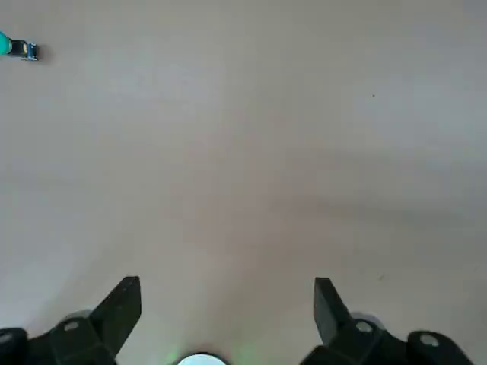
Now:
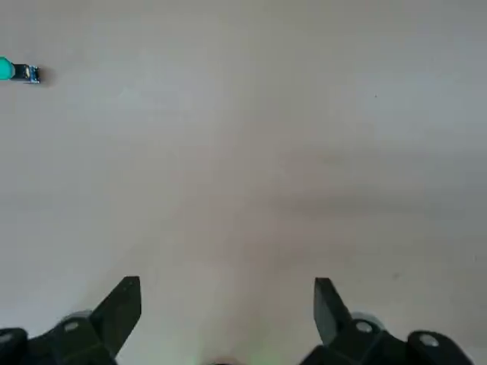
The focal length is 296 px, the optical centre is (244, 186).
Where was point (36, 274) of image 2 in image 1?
[27, 252]
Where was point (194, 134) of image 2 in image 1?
[190, 121]
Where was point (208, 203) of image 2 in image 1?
[201, 192]
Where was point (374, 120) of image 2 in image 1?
[372, 118]
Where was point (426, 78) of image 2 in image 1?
[428, 78]
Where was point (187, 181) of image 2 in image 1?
[181, 169]
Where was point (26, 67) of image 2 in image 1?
[23, 43]
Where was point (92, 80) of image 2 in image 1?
[90, 61]
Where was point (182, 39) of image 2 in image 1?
[183, 24]
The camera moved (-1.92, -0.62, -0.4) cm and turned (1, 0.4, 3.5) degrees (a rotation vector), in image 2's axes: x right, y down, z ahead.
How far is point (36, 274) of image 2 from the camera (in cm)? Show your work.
Match in image 1: (27, 252)
Lens distortion: small
Corrected for the turn = (27, 252) rotated by (-1, -0.4, -3.5) degrees = (27, 271)
Disparity in x = 27 - 36 = -9 px, too small to triangulate
Depth ≈ 66.6 cm
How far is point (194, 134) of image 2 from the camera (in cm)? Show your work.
Match in image 1: (190, 121)
Lens distortion: small
Corrected for the turn = (190, 121) rotated by (-1, -0.4, -3.5) degrees = (184, 130)
Disparity in x = 184 - 194 = -10 px
Pixels from centre = 184 - 244 = -60 px
Depth = (focal length * move right - pixels from centre * move ahead) / disparity = (296 * (-1.92) - (-60) * (-0.4)) / (-10) = (-568.32 - 24) / (-10) = -592.32 / (-10) = 59.2 cm
